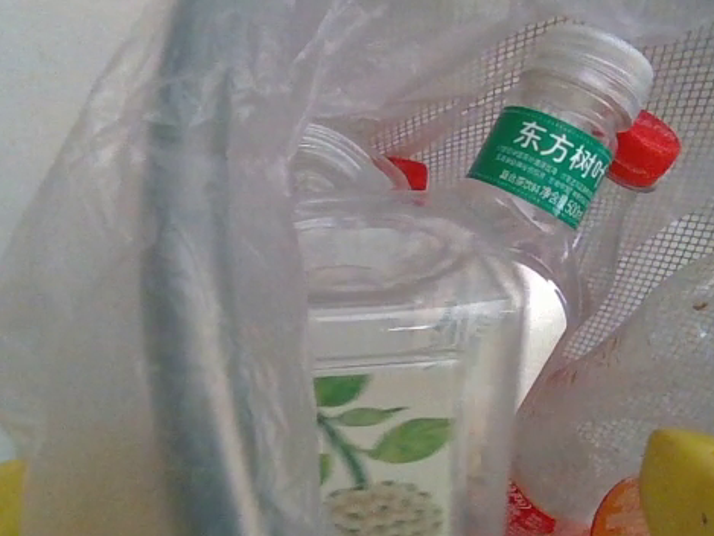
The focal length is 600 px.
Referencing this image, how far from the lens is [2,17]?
1.192ft

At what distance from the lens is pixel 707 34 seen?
16.8 centimetres

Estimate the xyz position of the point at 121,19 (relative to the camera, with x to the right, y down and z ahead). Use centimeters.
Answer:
(-16.1, -17.0, 40.7)

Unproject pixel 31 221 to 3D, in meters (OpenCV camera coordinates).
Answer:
(-0.171, -0.025, 0.321)

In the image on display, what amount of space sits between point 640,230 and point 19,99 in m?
0.339

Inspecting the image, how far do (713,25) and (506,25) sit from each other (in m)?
0.060

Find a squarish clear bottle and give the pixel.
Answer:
[384,378]

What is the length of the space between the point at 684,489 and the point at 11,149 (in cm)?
36.0

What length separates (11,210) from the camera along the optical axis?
32.3 cm

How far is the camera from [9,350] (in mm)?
295

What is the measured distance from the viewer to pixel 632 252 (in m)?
0.215

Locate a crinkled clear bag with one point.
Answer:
(127,256)

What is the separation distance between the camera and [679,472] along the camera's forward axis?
82mm

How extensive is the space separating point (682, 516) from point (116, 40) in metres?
0.421

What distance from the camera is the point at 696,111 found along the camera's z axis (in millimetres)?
182

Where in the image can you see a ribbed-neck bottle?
(544, 165)

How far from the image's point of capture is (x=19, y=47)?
0.361m
